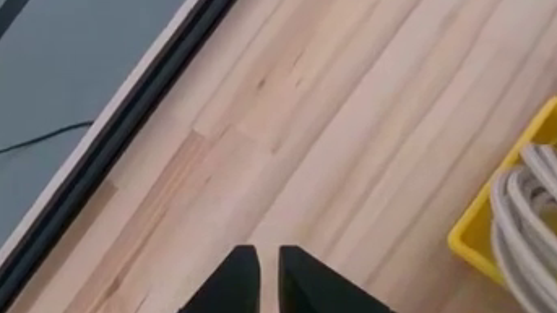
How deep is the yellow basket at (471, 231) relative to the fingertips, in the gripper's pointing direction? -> 217 mm
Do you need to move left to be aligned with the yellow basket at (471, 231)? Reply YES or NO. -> NO
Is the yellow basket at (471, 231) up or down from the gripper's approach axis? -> down
